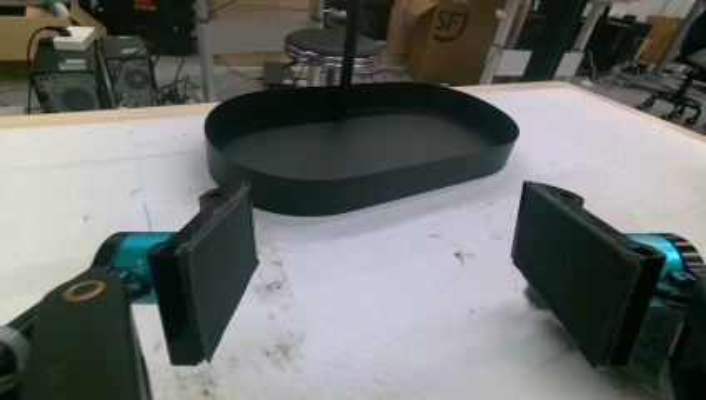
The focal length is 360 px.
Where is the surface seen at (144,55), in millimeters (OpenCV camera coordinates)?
(-791, -545, 1355)

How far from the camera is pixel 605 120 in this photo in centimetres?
50.3

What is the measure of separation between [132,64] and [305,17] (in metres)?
0.839

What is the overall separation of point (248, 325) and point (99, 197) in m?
0.147

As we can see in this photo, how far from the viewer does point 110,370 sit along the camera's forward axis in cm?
4.6

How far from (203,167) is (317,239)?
0.380 feet

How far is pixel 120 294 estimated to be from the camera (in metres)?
0.061

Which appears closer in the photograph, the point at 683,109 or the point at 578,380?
the point at 578,380

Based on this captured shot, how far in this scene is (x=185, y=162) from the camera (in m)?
0.282

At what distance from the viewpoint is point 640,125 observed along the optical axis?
0.506 meters

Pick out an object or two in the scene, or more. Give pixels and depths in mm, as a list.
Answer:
- tray (358, 140): 345 mm

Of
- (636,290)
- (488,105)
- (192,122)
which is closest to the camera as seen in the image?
(636,290)

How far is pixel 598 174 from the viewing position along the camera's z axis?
36.1 centimetres

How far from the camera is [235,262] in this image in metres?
0.090

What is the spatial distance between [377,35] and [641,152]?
267.6 centimetres

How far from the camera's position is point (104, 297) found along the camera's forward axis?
60mm

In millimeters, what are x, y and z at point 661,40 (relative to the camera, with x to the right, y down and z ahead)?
(3195, -1649, 3719)

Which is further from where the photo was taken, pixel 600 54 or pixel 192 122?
pixel 600 54
